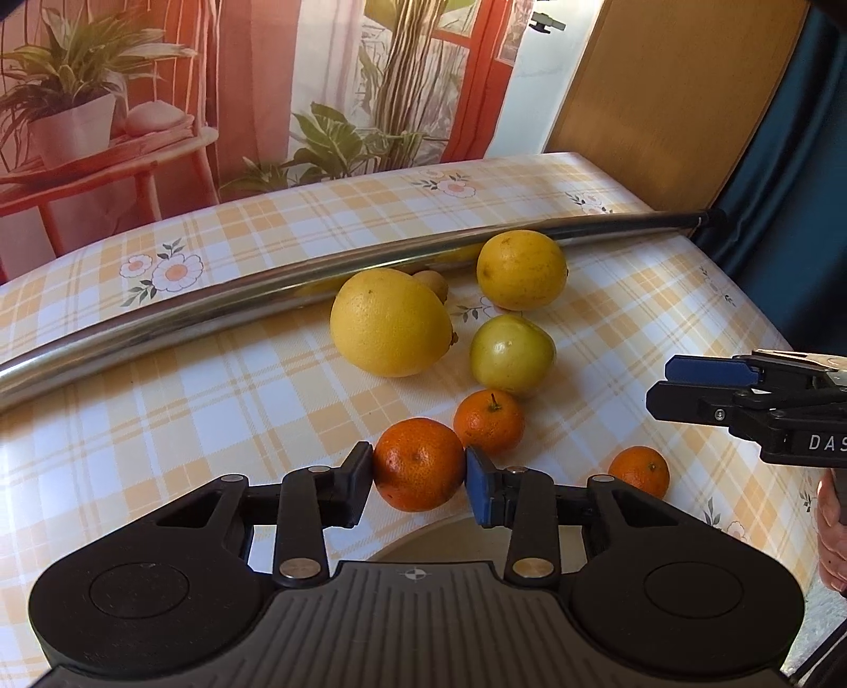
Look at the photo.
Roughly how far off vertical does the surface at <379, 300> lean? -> approx. 66°
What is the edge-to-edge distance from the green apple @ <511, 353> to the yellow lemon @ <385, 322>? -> approx. 1.3 cm
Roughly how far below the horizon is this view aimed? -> approx. 49°
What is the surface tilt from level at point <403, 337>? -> approx. 55°
